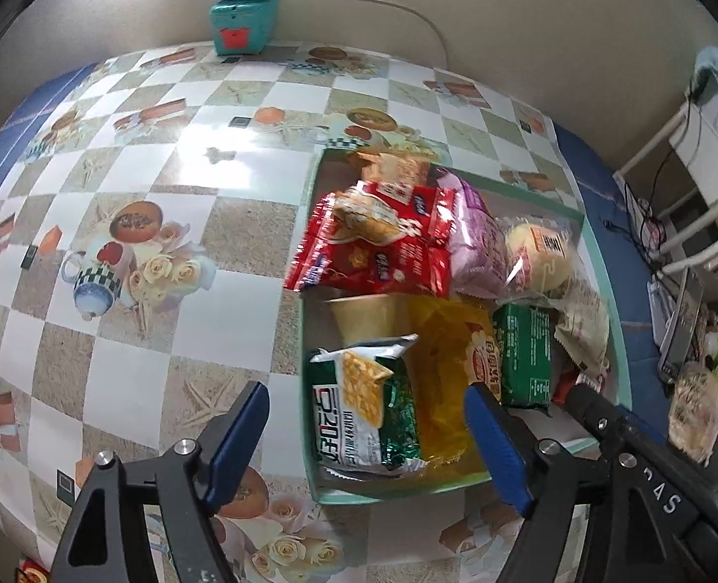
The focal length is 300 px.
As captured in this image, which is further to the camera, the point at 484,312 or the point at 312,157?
the point at 312,157

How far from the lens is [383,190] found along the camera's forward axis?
154mm

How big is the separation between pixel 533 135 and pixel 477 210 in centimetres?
29.9

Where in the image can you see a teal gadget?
(240, 27)

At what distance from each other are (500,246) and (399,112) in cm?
20.2

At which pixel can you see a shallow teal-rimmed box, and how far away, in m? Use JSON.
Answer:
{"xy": [604, 285], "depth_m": 0.239}

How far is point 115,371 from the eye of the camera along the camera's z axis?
0.479ft

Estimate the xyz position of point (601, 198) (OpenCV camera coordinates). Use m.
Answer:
(0.387, -0.157, 0.355)

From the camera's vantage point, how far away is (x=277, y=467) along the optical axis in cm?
15.0

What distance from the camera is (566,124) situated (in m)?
0.415

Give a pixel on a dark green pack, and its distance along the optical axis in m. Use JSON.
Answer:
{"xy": [524, 357], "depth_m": 0.180}

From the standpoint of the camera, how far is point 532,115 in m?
0.371

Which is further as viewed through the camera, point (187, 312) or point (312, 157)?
point (312, 157)

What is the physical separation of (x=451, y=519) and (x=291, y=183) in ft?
0.894

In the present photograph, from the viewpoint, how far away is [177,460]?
0.062m

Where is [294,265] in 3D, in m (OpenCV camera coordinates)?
(-0.036, -0.015, 0.167)

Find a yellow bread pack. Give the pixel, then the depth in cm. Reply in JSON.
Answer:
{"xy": [445, 362], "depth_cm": 15.0}

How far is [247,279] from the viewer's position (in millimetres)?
190

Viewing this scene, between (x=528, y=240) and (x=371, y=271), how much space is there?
0.400ft

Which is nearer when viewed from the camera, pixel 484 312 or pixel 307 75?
pixel 484 312

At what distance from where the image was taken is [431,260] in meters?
0.138
